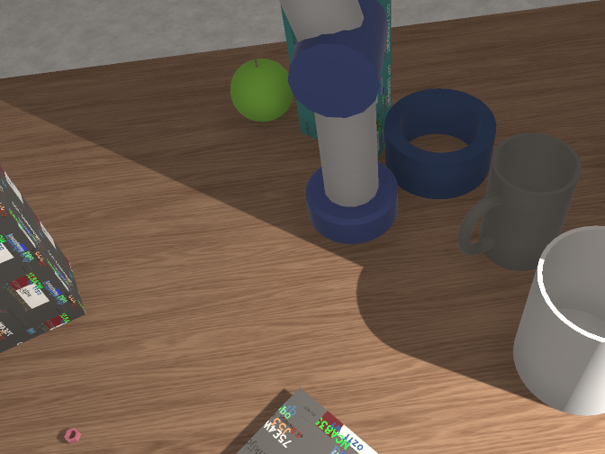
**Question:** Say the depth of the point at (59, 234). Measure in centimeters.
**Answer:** 61.7 centimeters

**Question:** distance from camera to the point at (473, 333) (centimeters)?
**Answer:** 49.7 centimeters

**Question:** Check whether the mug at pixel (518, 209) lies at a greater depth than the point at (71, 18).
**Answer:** no

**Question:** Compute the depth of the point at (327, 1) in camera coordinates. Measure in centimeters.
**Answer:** 39.9 centimeters

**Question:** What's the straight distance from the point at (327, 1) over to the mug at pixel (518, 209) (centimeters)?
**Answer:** 21.1 centimeters

